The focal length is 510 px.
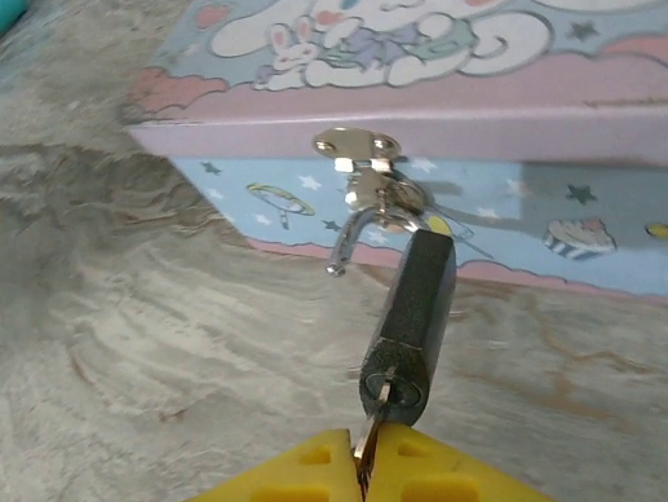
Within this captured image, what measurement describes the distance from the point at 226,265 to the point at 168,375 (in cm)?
4.9

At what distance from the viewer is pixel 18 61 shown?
1.556 ft

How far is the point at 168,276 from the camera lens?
0.740ft

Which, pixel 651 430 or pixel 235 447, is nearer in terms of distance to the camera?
pixel 651 430

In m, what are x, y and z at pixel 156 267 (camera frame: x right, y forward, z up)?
(-0.080, 0.232, -0.007)

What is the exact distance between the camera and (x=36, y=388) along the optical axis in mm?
221

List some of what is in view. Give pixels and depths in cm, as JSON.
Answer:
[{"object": "tin", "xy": [460, 110], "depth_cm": 9.9}, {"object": "table", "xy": [100, 344], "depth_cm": 21.9}, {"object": "key", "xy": [368, 437], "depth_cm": 8.4}, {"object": "shackle", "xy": [354, 232], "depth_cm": 12.2}, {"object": "padlock", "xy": [411, 302], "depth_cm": 8.7}, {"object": "hasp", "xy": [357, 148], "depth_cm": 12.0}]

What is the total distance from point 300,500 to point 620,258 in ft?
0.316

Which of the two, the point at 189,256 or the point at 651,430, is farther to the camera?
the point at 189,256

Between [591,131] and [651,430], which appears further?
[651,430]

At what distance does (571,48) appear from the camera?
95 mm

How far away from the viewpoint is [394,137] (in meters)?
0.112

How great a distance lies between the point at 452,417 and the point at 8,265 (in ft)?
0.860

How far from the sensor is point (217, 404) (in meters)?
0.177

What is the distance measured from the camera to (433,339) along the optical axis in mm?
87

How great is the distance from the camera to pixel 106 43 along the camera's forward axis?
1.344ft

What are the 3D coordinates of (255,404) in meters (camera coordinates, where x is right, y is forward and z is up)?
(-0.027, 0.171, -0.052)

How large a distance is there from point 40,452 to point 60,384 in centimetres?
2.8
